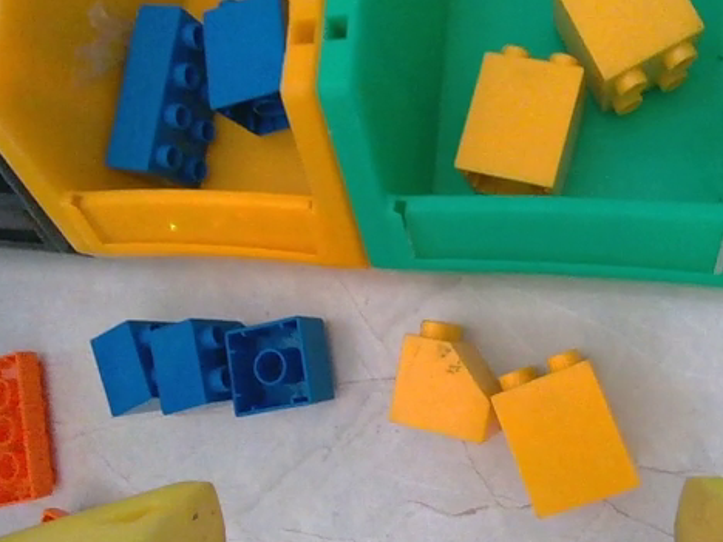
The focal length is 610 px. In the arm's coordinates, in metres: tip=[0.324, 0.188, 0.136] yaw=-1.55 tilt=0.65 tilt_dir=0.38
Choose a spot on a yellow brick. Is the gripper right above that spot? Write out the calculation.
Yellow brick: at (563, 436)
Spot straight below the gripper: (526, 442)
Offset right in the picture ~ 0.011 m
Offset up in the picture ~ 0.002 m
Picture right, in the arm's axes = (cos(yaw), sin(yaw)) = (cos(-1.55), sin(-1.55)) = (0.021, -1.000)
Picture up, in the arm's axes = (-sin(yaw), cos(yaw)) = (1.000, 0.021)
Move = offset right * picture right + offset up * picture up = 0.011 * (0.021, -1.000) + 0.002 * (1.000, 0.021) = (0.002, -0.011) m
New position = tip + move = (0.324, 0.188) + (0.002, -0.011) = (0.326, 0.177) m
Length of the move = sqrt(0.002**2 + (-0.011)**2) = 0.011 m
Lined up (within 0.02 m)? 0.011 < 0.02, so yes
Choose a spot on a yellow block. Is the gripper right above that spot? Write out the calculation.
Yellow block: at (627, 19)
Spot straight below the gripper: (526, 442)
Offset right in the picture ~ 0.036 m
Offset up in the picture ~ 0.123 m
Picture right, in the arm's axes = (cos(yaw), sin(yaw)) = (cos(-1.55), sin(-1.55)) = (0.021, -1.000)
Picture up, in the arm's axes = (-sin(yaw), cos(yaw)) = (1.000, 0.021)
Move = offset right * picture right + offset up * picture up = 0.036 * (0.021, -1.000) + 0.123 * (1.000, 0.021) = (0.124, -0.033) m
New position = tip + move = (0.324, 0.188) + (0.124, -0.033) = (0.448, 0.155) m
Length of the move = sqrt(0.124**2 + (-0.033)**2) = 0.128 m
Lined up (within 0.02 m)? 0.128 >= 0.02, so no
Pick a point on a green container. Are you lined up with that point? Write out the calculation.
Green container: at (686, 189)
Spot straight below the gripper: (526, 442)
Offset right in the picture ~ 0.053 m
Offset up in the picture ~ 0.080 m
Picture right, in the arm's axes = (cos(yaw), sin(yaw)) = (cos(-1.55), sin(-1.55)) = (0.021, -1.000)
Picture up, in the arm's axes = (-sin(yaw), cos(yaw)) = (1.000, 0.021)
Move = offset right * picture right + offset up * picture up = 0.053 * (0.021, -1.000) + 0.080 * (1.000, 0.021) = (0.081, -0.051) m
New position = tip + move = (0.324, 0.188) + (0.081, -0.051) = (0.405, 0.137) m
Length of the move = sqrt(0.081**2 + (-0.051)**2) = 0.096 m
Lined up (within 0.02 m)? 0.096 >= 0.02, so no
